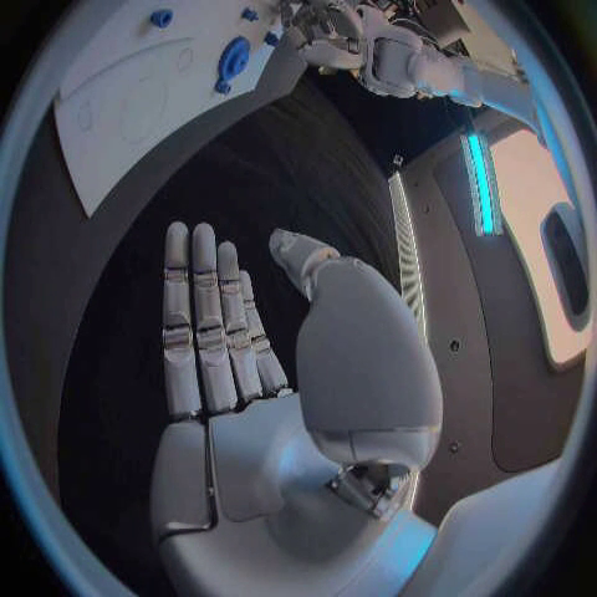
In this picture, how far from the camera is the spot at pixel (435, 275)? Measure in centimeters. Tell me briefly.
I'd say 118.6 cm.

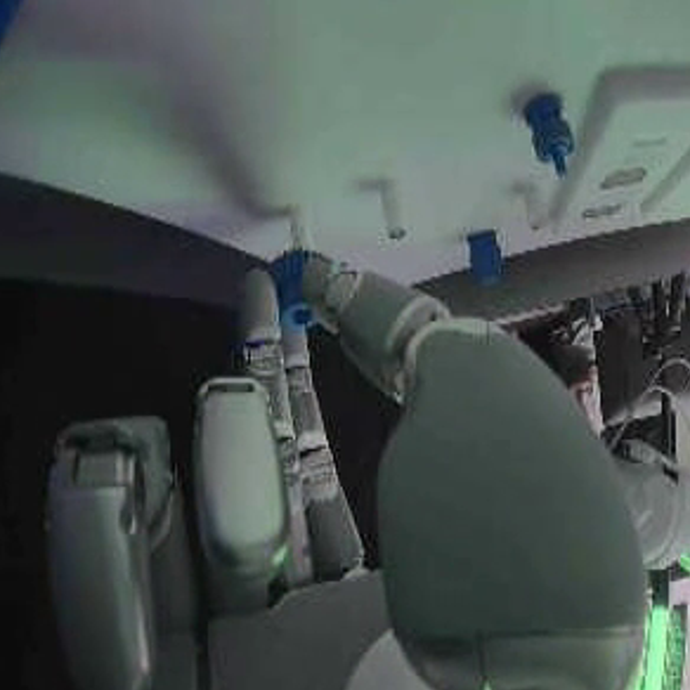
In this picture, how far from the camera is the spot at pixel (608, 213)? Measure in centimeters. Tell me briefly.
I'd say 15.0 cm.

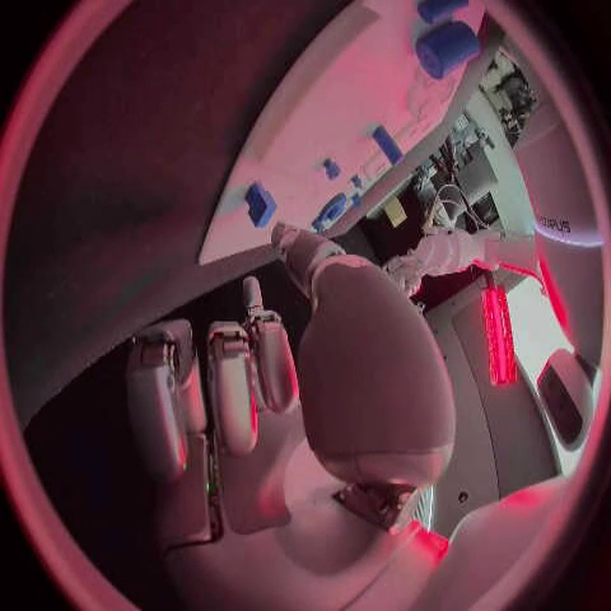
In this picture, how far from the camera is the spot at pixel (381, 136)? Measure in centimeters. Tell me briefly.
I'd say 13.4 cm.

